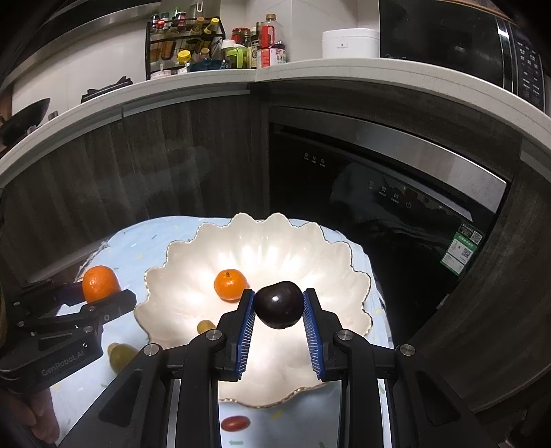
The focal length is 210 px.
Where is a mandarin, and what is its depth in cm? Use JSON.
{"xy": [230, 284], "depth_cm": 27.0}
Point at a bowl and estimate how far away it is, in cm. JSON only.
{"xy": [276, 241], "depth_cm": 33.8}
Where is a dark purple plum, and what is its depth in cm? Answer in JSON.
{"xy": [280, 305], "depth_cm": 10.4}
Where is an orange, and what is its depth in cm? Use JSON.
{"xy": [100, 283], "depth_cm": 12.0}
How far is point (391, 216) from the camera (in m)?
0.346
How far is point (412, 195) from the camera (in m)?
0.292
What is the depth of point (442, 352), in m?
0.293
